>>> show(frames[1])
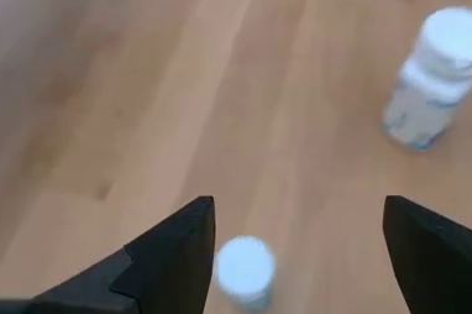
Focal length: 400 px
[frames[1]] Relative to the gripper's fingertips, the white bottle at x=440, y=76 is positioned 85 mm right, 17 mm up and 116 mm forward.
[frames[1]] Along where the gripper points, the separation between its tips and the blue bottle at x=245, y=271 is 48 mm.
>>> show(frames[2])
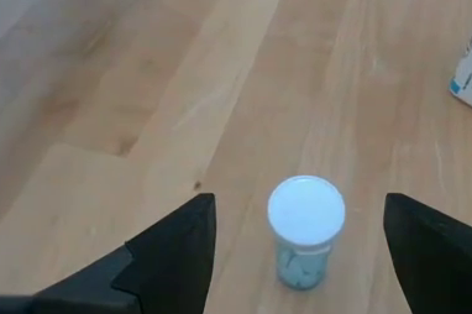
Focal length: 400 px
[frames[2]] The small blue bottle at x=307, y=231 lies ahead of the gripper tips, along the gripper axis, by 18 mm.
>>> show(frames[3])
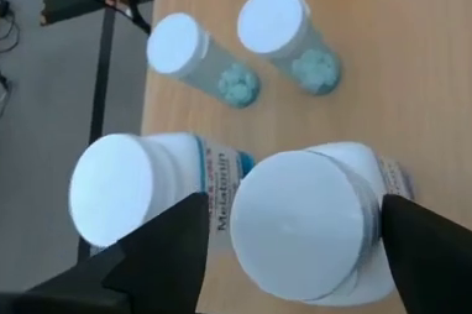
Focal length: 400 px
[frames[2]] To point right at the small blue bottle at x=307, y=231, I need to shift 5 mm right and 16 mm down.
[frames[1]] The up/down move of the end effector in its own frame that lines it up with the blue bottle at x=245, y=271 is 56 mm down.
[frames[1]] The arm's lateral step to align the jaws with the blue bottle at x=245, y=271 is 17 mm left.
